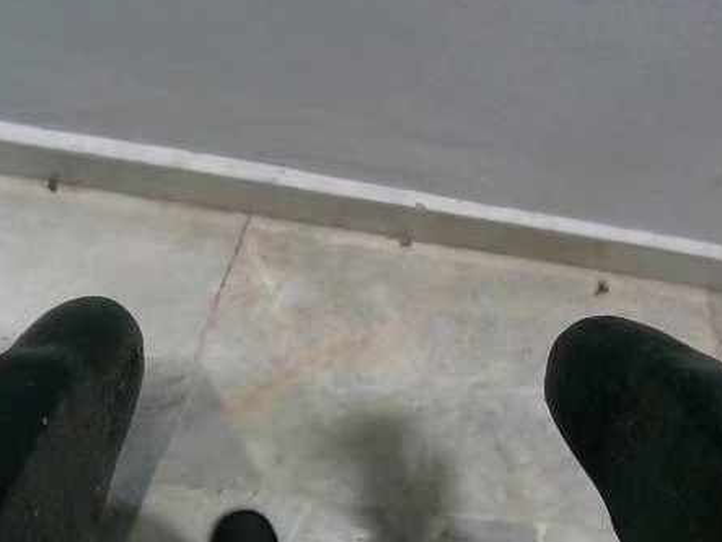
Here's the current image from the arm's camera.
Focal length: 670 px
Is it the case that point <509, 134> lies farther from the camera than point <308, 259>? Reply YES or NO. -> NO.
Is it the case that point <88, 204> lies farther from the camera than point <703, 142>? Reply YES or NO. -> YES.
Is it the case that point <413, 209> lies farther from the camera than point <193, 30>? Reply YES or NO. -> YES.
Tell me the distance from the viewpoint to point <10, 26>. I need it in inches. -> 18.2 inches.
